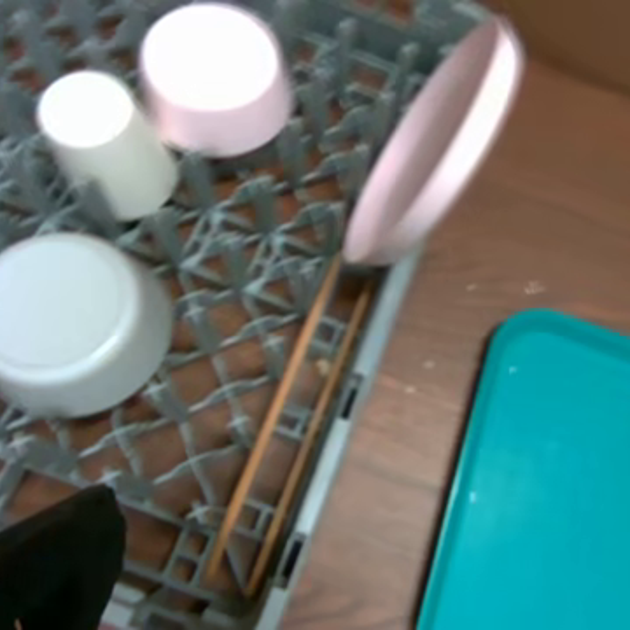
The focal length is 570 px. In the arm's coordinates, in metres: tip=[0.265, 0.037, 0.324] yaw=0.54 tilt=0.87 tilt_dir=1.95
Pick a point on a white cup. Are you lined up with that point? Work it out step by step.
White cup: pixel (67, 305)
Spot straight below the gripper: (312, 544)
Gap right in the picture ≈ -0.152 m
Gap up in the picture ≈ 0.128 m
Picture right, in the arm's axes = (cos(yaw), sin(yaw)) = (cos(0.54), sin(0.54)) = (0.858, 0.514)
Picture up, in the arm's axes = (-sin(yaw), cos(yaw)) = (-0.514, 0.858)
Move = gap right * picture right + gap up * picture up = -0.152 * (0.858, 0.514) + 0.128 * (-0.514, 0.858) = (-0.196, 0.032) m
Target = tip + move = (0.265, 0.037) + (-0.196, 0.032) = (0.069, 0.069) m
Length of the move = sqrt((-0.196)^2 + 0.032^2) = 0.199 m
Lined up (within 0.02 m)? 0.199 >= 0.02, so no
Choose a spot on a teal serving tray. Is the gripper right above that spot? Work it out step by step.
Teal serving tray: pixel (615, 427)
Spot straight below the gripper: (312, 544)
Gap right in the picture ≈ 0.243 m
Gap up in the picture ≈ 0.094 m
Picture right, in the arm's axes = (cos(yaw), sin(yaw)) = (cos(0.54), sin(0.54)) = (0.858, 0.514)
Picture up, in the arm's axes = (-sin(yaw), cos(yaw)) = (-0.514, 0.858)
Move = gap right * picture right + gap up * picture up = 0.243 * (0.858, 0.514) + 0.094 * (-0.514, 0.858) = (0.160, 0.206) m
Target = tip + move = (0.265, 0.037) + (0.160, 0.206) = (0.425, 0.243) m
Length of the move = sqrt(0.160^2 + 0.206^2) = 0.261 m
Lined up (within 0.02 m)? 0.261 >= 0.02, so no
